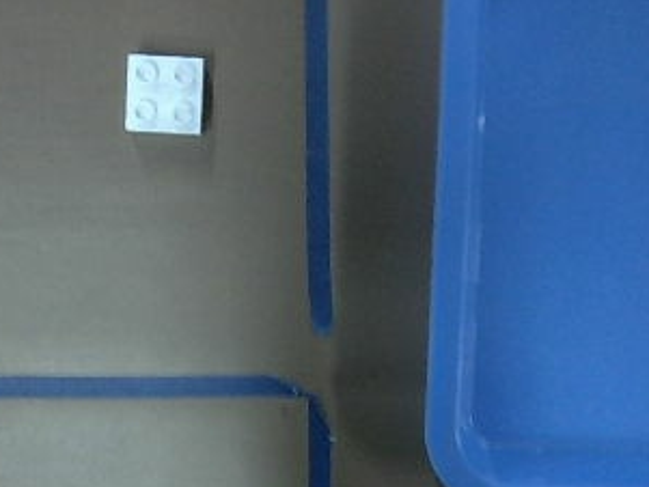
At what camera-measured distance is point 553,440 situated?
461 mm

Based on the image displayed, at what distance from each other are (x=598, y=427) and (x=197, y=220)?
20.3cm

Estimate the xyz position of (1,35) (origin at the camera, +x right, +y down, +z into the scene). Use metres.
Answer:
(-0.142, -0.092, 0.433)

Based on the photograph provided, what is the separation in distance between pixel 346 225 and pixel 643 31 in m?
0.152

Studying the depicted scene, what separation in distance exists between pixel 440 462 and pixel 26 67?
24.8cm

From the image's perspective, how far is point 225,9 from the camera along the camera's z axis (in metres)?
0.440

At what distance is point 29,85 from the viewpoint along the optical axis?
17.14 inches

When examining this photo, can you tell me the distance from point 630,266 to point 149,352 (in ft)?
0.712

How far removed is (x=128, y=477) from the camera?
448mm

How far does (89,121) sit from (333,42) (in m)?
0.113

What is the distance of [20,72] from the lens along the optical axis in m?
0.435

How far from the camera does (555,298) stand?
458mm

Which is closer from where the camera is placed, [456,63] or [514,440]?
[456,63]

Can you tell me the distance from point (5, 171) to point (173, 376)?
11.9 cm

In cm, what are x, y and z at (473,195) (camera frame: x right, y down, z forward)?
(6.4, -2.1, 45.0)

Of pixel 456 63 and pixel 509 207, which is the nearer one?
pixel 456 63

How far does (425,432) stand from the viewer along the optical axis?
0.424 m

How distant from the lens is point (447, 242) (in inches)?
16.56

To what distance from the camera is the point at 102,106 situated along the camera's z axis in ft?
1.438

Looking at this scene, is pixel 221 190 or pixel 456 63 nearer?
pixel 456 63

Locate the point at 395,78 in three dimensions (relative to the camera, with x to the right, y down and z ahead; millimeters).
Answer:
(30, -72, 448)
